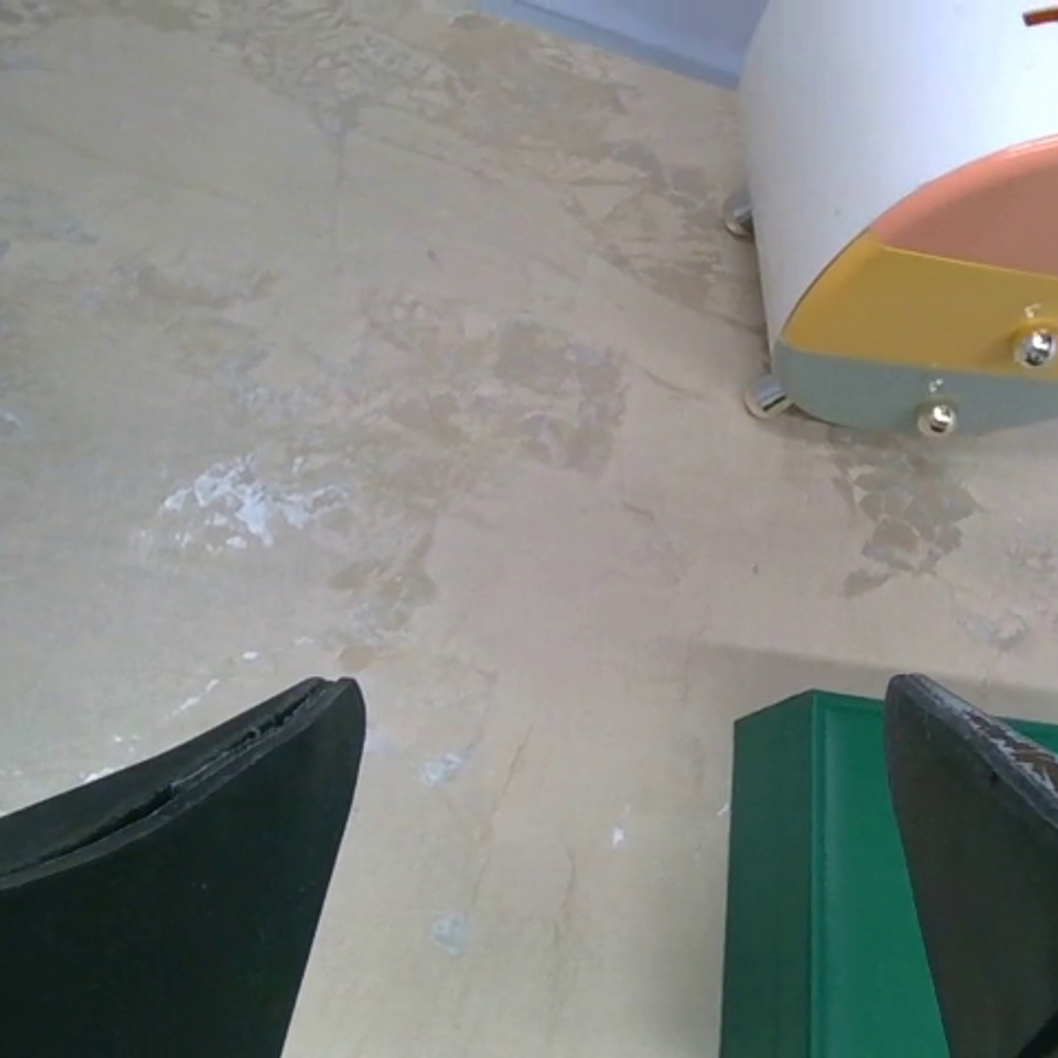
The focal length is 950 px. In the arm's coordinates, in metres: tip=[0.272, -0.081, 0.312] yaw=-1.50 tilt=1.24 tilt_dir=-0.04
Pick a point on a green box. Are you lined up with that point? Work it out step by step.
Green box: pixel (827, 957)
Going straight down, the gripper lands at: (429, 845)
Offset right in the image ≈ 0.144 m
Offset up in the image ≈ -0.043 m
Image right, in the arm's axes = (cos(yaw), sin(yaw)) = (cos(-1.50), sin(-1.50)) = (0.071, -0.997)
Image up, in the arm's axes = (-sin(yaw), cos(yaw)) = (0.997, 0.071)
Move = offset right · image right + offset up · image up = 0.144 · (0.071, -0.997) + (-0.043) · (0.997, 0.071) = (-0.033, -0.147) m
Goal = tip + move = (0.272, -0.081) + (-0.033, -0.147) = (0.239, -0.228) m
Length of the move = √((-0.033)² + (-0.147)²) = 0.151 m
Lined up (within 0.02 m)? 0.151 ≥ 0.02, so no
